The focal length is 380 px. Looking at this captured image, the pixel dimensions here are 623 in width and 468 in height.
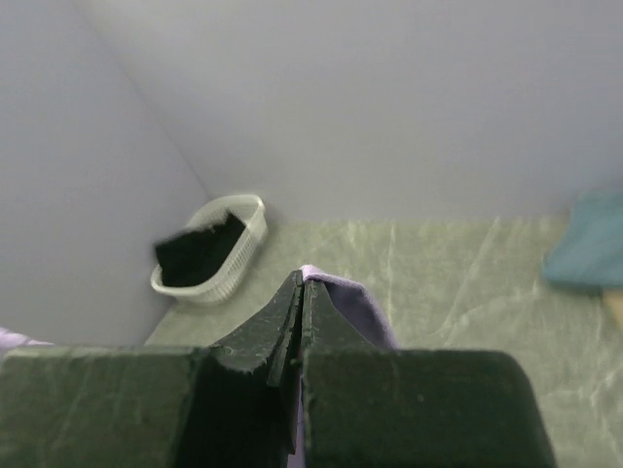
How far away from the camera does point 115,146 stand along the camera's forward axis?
94.3 centimetres

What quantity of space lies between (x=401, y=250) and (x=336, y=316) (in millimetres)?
806

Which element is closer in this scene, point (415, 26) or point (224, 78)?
point (415, 26)

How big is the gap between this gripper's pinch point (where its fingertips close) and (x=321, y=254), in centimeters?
82.1

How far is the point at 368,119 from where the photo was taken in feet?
2.624

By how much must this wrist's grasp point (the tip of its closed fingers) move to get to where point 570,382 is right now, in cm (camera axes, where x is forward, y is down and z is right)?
(41.7, 20.6, 38.1)

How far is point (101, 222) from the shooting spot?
35.86 inches

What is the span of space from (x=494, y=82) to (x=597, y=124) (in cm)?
18.5

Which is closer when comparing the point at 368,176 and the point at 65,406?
the point at 65,406

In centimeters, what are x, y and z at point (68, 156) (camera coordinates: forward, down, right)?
(84.7, -16.9, -56.1)

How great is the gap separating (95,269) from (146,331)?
0.221 m

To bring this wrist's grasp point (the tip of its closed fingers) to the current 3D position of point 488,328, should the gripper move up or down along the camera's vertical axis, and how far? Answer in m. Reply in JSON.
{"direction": "down", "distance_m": 0.151}

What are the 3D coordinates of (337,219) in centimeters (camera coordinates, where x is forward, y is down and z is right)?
(104.9, -3.4, 4.9)

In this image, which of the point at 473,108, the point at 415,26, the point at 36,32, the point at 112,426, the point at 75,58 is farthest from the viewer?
the point at 75,58

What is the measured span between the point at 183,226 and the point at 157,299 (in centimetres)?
22.2

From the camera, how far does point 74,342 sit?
85.4cm

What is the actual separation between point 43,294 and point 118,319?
18.7 centimetres

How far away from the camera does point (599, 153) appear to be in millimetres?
676

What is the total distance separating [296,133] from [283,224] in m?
0.311

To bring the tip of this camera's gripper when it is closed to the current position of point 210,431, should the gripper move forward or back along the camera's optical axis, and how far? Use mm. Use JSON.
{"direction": "back", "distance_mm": 112}

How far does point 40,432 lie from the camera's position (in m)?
0.030

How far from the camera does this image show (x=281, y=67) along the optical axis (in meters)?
0.787

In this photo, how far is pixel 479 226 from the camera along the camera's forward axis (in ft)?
2.781

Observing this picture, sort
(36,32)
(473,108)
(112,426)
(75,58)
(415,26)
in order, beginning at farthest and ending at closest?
(75,58) > (36,32) > (473,108) > (415,26) > (112,426)

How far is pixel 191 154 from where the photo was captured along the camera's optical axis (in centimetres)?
109.4

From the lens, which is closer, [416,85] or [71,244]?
[416,85]

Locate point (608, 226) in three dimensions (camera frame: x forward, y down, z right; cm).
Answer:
(65.1, -0.9, 49.8)
